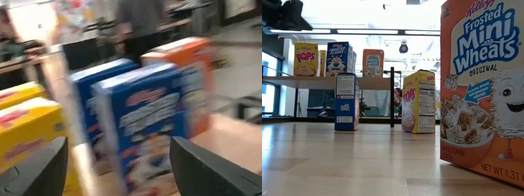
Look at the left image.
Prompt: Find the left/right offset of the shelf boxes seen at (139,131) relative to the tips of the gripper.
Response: right 0.023 m

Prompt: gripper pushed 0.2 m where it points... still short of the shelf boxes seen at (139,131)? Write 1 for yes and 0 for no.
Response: 0

